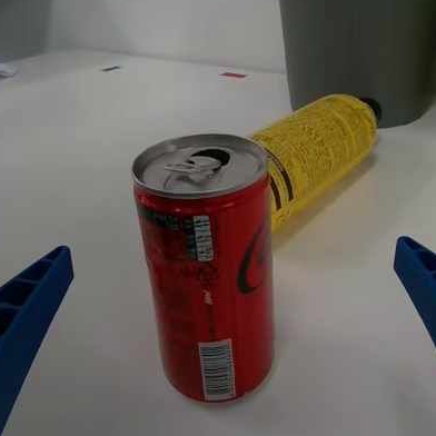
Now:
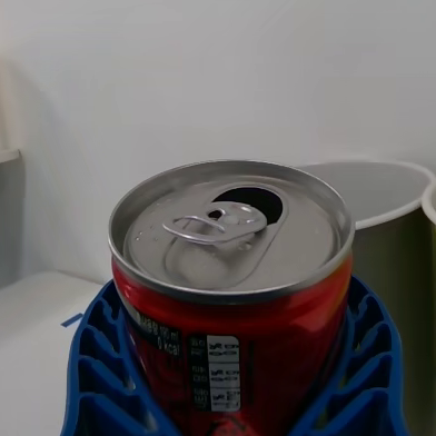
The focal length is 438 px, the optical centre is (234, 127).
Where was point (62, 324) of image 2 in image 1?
[103, 70]
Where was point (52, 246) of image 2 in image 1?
[81, 24]
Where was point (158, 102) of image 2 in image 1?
out of view
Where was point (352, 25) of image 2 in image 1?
out of view
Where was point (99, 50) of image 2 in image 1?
out of view
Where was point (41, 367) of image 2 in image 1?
[93, 86]
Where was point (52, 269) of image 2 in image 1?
[80, 48]
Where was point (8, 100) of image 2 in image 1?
out of view
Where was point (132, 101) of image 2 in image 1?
out of view
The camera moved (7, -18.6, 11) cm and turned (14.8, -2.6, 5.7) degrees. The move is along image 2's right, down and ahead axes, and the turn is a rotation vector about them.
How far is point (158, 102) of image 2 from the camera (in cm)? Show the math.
Same point in image 1: out of view, so can't triangulate
Estimated depth ~ 63.0 cm
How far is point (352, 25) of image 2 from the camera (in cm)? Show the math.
Same point in image 1: out of view, so can't triangulate
Estimated depth ~ 44.1 cm
